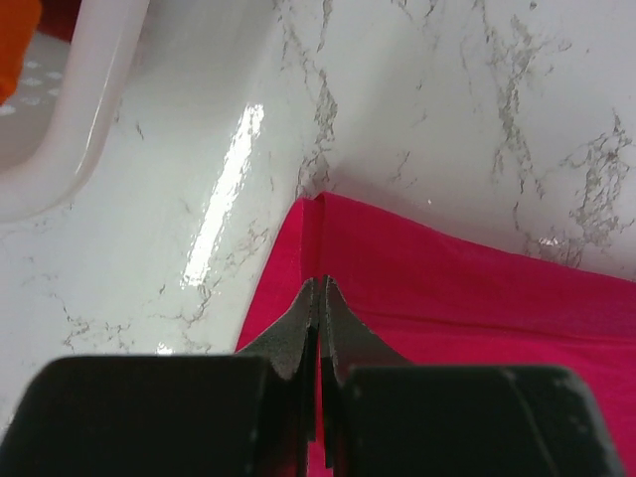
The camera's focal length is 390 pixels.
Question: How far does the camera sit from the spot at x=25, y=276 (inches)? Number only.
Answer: 9.1

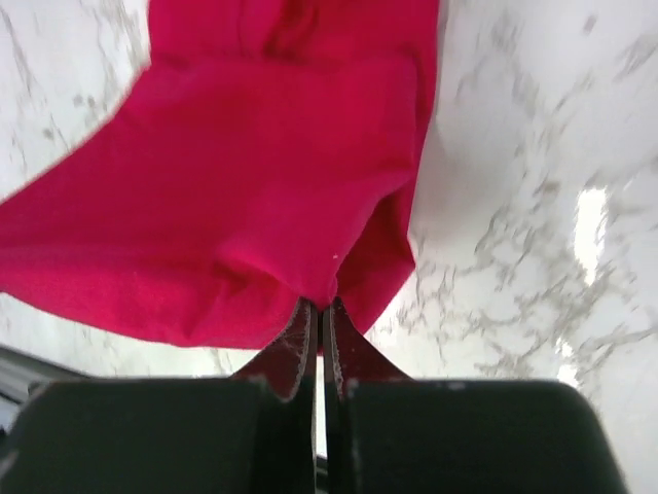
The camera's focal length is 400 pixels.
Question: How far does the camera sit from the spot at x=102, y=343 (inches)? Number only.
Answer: 18.0

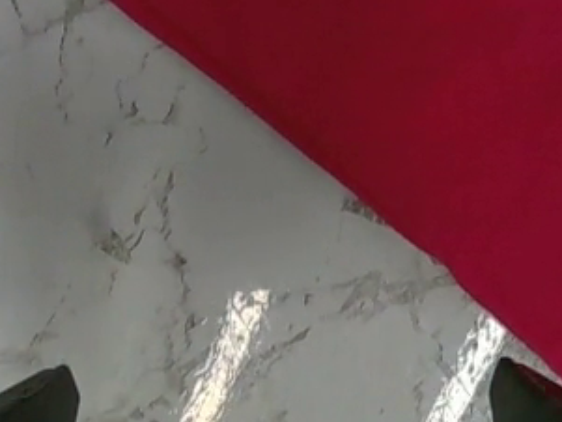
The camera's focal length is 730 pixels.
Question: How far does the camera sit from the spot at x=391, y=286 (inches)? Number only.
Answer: 7.4

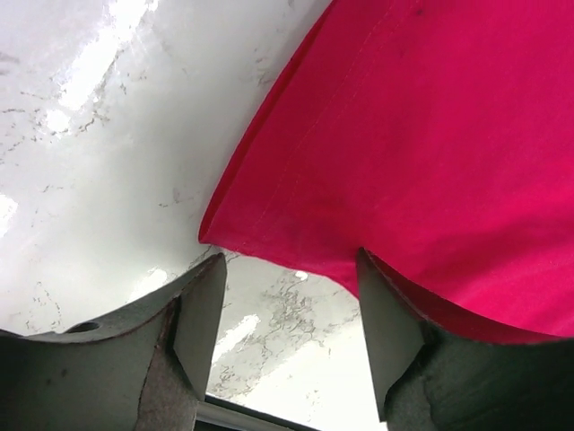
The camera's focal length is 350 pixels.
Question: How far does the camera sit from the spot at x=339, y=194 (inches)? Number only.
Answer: 5.5

